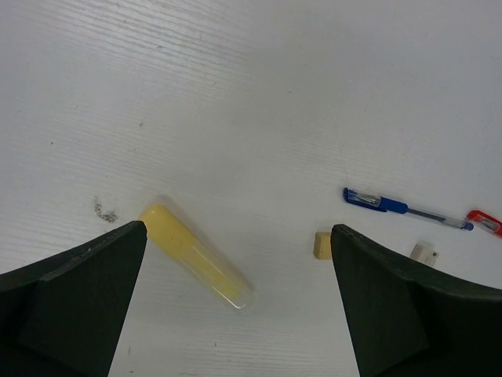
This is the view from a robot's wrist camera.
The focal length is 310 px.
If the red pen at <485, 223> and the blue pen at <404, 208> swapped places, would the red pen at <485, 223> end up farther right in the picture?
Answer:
no
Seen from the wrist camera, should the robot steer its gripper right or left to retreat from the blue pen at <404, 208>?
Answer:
left
